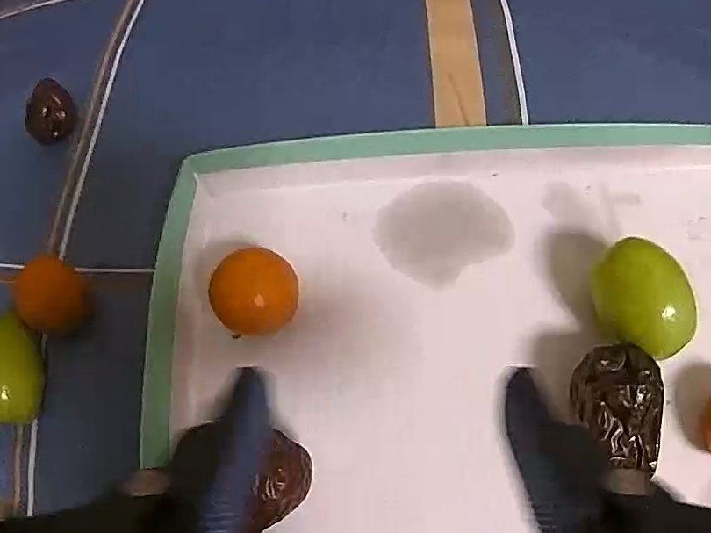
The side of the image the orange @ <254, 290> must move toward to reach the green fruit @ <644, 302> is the right.
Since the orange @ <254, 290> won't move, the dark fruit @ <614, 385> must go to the left in the image to meet it.
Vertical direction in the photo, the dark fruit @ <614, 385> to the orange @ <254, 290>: up.
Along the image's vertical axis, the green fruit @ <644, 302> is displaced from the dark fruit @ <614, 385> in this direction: up.
